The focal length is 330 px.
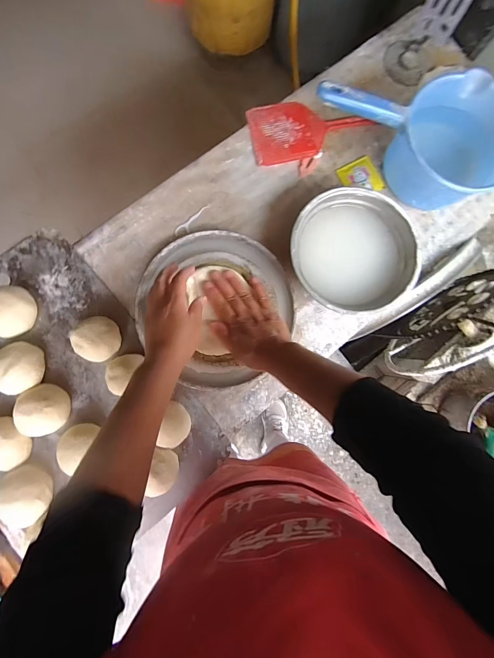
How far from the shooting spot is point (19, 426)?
433 mm

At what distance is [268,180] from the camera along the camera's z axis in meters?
0.54

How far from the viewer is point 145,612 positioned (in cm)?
24.6

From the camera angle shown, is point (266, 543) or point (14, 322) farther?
point (14, 322)

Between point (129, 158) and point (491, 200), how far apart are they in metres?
1.25

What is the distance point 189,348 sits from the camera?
1.346 ft

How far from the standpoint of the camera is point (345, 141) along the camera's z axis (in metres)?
0.56

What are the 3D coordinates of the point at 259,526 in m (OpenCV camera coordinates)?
(0.010, 0.173, 0.296)

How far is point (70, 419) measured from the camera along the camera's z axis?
46.8 centimetres

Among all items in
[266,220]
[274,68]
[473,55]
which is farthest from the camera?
[274,68]

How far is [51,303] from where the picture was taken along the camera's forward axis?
47.9cm

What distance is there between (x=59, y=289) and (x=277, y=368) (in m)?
0.35

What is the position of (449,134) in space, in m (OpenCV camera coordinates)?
(0.334, -0.325, 0.543)

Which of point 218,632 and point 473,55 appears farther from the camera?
point 473,55

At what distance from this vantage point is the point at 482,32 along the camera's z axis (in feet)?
1.83

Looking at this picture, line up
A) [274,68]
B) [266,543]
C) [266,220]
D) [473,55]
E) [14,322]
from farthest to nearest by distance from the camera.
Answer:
[274,68] > [473,55] > [266,220] > [14,322] > [266,543]

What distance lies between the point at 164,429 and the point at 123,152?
4.163 feet

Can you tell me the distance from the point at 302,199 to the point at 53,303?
0.43 m

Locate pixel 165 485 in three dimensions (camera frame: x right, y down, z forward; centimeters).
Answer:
(-11.3, 21.2, 44.7)

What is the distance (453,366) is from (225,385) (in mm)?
339

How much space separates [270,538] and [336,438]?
0.417ft

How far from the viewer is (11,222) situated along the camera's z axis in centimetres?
124.9

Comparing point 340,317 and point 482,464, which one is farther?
point 340,317
